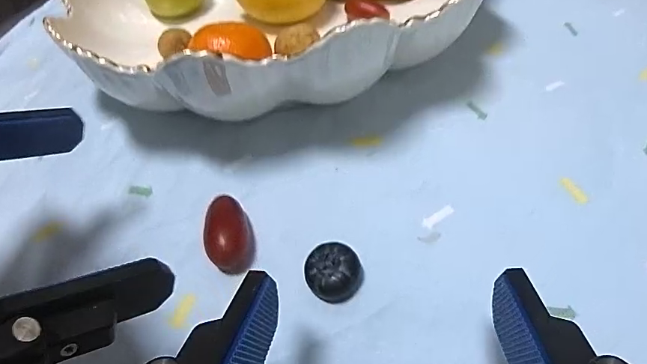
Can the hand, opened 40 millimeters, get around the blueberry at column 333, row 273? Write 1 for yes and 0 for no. 1
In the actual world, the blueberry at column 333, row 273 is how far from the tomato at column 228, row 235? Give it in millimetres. 44 millimeters
